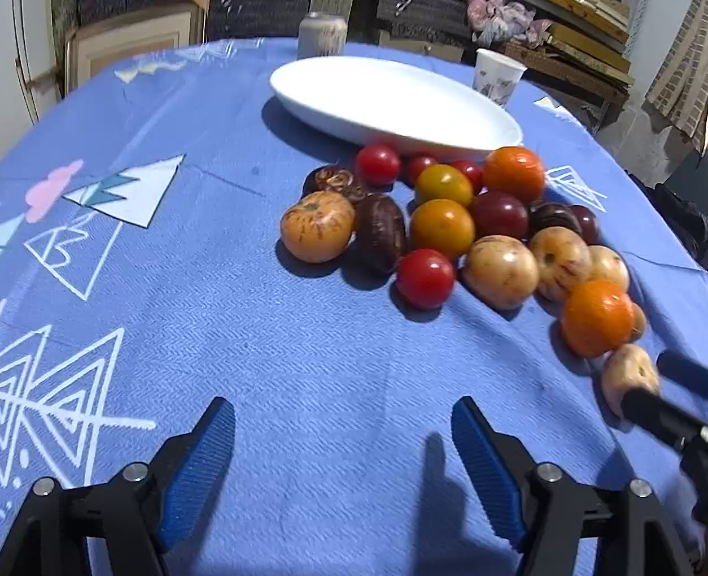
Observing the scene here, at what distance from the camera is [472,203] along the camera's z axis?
20.9 centimetres

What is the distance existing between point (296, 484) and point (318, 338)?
0.220ft

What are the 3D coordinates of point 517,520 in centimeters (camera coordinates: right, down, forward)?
(3.7, 5.0, 5.8)

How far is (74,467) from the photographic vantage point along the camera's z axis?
98 mm

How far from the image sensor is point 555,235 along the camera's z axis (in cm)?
18.9

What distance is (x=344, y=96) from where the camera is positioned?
0.340m

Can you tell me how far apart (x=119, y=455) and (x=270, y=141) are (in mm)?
253

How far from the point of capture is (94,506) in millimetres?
53

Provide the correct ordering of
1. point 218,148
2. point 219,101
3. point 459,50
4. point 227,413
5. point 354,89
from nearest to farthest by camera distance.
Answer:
point 227,413 → point 218,148 → point 219,101 → point 354,89 → point 459,50

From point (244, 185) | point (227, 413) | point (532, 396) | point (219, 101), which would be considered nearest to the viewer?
point (227, 413)

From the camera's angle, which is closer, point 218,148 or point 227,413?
point 227,413

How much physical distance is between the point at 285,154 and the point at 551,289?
0.215m

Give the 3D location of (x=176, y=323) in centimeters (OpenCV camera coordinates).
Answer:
(-8.6, 1.6, 15.2)

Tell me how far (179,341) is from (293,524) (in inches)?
3.79

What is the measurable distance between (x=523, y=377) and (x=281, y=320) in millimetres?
123

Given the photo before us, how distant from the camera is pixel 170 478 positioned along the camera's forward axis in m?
0.065

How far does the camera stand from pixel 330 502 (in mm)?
112

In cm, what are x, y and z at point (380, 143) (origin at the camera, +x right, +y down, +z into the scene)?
(2.0, -10.7, 24.1)

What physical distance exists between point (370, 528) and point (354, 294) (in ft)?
0.370

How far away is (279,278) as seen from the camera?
0.584 feet

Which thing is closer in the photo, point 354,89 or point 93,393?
point 93,393

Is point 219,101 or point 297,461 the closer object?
point 297,461

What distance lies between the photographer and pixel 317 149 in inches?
10.55
